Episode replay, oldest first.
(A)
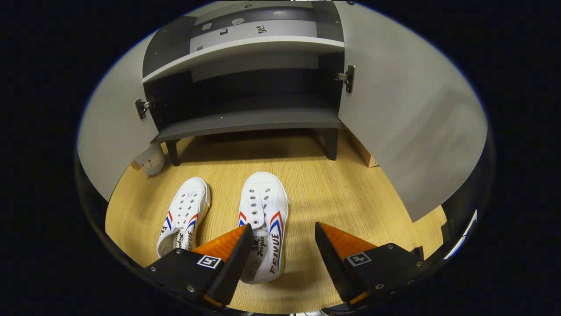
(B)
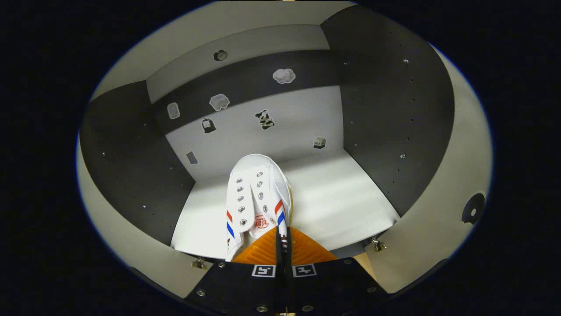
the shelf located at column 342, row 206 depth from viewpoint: 23.9 cm.
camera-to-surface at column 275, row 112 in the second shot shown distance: 31.2 cm.
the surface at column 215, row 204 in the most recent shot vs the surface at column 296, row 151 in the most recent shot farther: The surface at column 296, row 151 in the most recent shot.
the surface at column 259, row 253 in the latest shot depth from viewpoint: 8.8 cm.
